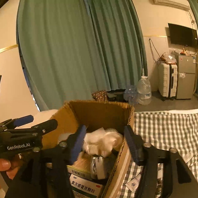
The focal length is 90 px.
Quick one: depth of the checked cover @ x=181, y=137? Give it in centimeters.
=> 20.4 centimeters
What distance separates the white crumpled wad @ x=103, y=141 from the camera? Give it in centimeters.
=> 21.0 centimeters
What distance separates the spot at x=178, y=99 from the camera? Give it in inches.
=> 47.3 inches
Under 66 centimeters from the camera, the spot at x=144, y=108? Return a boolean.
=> false
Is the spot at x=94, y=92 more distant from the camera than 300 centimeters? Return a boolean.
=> false
